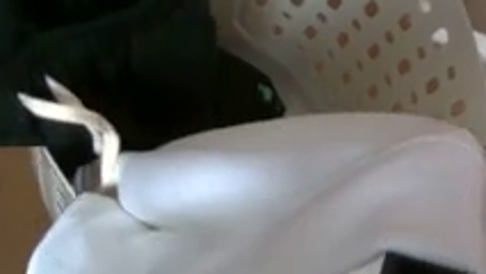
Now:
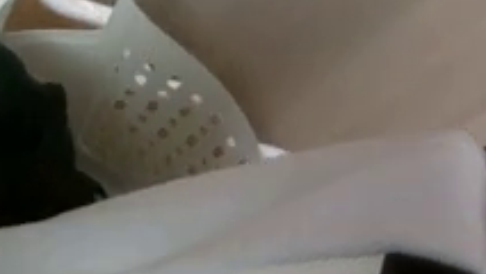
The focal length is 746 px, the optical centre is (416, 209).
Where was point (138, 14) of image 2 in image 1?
out of view
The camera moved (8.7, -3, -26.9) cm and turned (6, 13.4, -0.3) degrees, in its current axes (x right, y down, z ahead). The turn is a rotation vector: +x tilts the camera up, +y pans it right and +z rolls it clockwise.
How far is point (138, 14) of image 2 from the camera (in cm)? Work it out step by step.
In image 1: out of view, so can't triangulate
Estimated depth ≈ 84.6 cm
